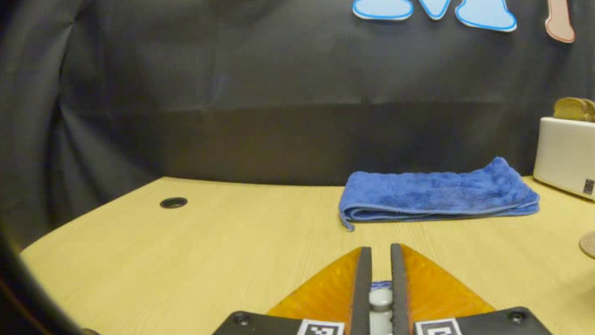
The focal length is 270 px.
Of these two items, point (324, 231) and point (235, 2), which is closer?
point (324, 231)

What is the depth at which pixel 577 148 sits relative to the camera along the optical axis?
0.287 m

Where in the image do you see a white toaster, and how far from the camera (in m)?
(585, 158), 0.267 m

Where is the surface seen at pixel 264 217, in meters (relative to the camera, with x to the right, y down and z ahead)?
(-0.058, 0.095, 0.435)

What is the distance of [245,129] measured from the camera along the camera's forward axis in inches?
21.31

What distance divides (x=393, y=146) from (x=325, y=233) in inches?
10.12

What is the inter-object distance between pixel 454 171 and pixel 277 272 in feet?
1.440

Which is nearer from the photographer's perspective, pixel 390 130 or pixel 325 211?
pixel 325 211

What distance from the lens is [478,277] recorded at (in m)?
0.212

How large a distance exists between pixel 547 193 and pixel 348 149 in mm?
442

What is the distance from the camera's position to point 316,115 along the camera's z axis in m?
0.504

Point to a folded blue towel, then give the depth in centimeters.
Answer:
(436, 195), 38.8 centimeters

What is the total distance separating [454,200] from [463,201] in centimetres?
1.5

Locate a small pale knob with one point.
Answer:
(380, 299)

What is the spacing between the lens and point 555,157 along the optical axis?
13.99 inches

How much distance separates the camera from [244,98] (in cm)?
51.7

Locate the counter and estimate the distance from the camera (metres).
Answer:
[217,253], 0.328 metres

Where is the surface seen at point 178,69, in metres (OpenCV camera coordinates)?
(-0.287, -0.229, 0.520)

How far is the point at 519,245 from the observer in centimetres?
23.9

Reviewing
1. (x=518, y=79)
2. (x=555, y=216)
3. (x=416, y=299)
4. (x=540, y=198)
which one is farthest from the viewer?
(x=518, y=79)

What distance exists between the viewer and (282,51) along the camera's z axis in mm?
477
